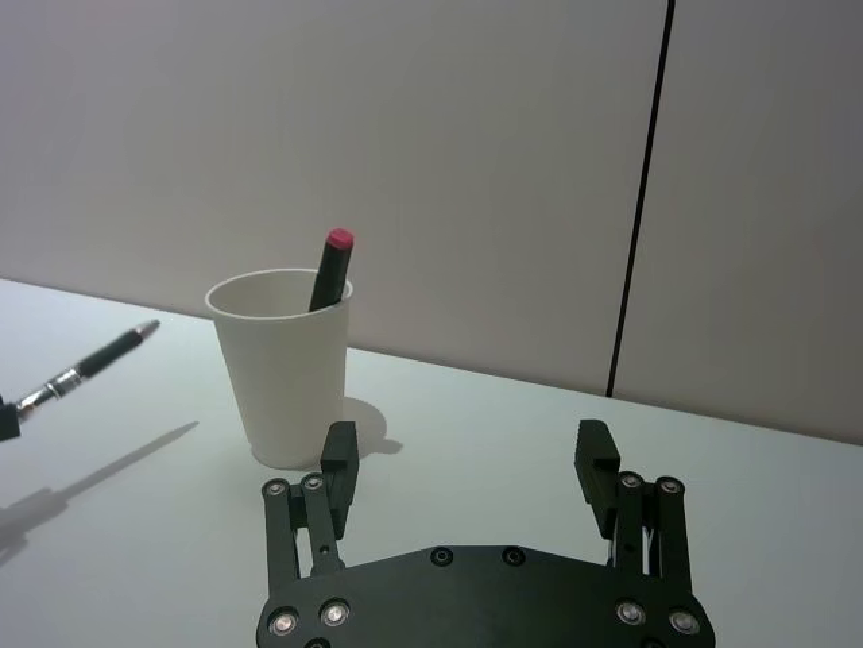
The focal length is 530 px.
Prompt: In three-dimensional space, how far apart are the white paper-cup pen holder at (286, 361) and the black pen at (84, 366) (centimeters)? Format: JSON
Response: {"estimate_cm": 12.4}

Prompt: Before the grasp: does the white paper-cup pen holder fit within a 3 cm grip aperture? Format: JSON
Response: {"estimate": false}

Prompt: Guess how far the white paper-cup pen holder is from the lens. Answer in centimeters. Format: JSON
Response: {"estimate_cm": 29.8}

